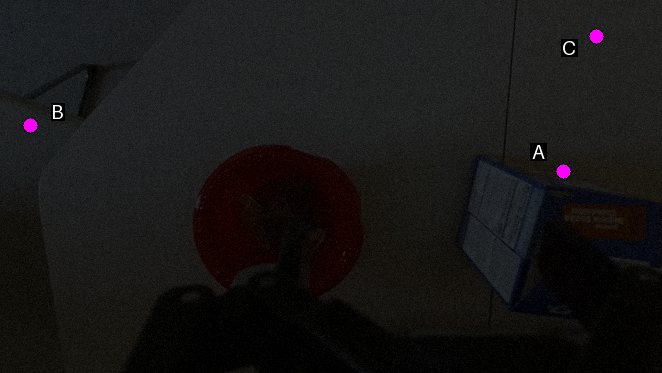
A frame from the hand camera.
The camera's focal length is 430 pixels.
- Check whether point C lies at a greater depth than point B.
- no
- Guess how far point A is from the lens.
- 42.4 centimeters
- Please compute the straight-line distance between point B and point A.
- 76.1 centimeters
